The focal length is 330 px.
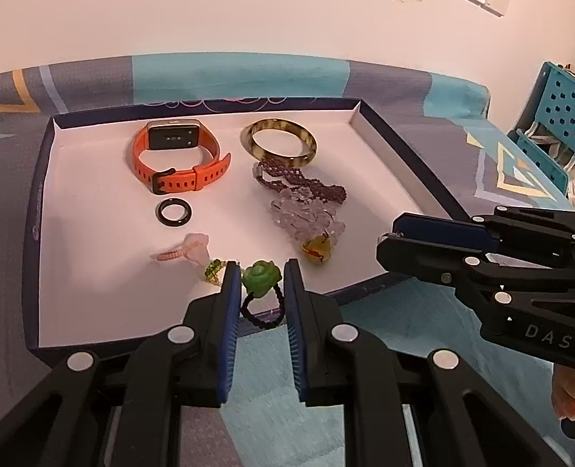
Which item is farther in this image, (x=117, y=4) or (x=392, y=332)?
(x=117, y=4)

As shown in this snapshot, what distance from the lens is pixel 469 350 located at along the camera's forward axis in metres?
0.197

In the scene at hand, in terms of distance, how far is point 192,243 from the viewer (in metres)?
0.189

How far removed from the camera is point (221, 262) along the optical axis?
0.193m

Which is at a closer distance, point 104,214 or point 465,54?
point 104,214

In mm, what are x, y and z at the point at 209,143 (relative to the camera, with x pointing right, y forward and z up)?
(-60, 243, 69)

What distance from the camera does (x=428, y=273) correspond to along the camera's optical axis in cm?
14.3

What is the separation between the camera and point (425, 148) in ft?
1.149

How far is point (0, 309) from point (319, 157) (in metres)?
0.270

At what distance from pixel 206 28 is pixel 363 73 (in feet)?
0.680

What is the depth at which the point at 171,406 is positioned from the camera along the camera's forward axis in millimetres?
61

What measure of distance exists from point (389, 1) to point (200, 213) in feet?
1.155

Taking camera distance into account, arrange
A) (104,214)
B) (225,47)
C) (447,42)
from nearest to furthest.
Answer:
1. (104,214)
2. (225,47)
3. (447,42)

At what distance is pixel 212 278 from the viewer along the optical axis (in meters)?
0.185

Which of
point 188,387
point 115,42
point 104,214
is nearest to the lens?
point 188,387

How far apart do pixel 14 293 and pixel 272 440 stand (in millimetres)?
162

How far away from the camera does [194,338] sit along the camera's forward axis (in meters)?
0.081

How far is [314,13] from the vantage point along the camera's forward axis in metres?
0.309

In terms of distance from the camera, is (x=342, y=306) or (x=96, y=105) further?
(x=96, y=105)

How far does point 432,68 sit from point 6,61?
571 millimetres

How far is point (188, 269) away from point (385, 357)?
0.139 meters

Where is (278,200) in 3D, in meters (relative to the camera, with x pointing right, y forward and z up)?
(-0.006, 0.232, 0.023)

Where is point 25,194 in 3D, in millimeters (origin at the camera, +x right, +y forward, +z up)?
(-187, 182, 21)
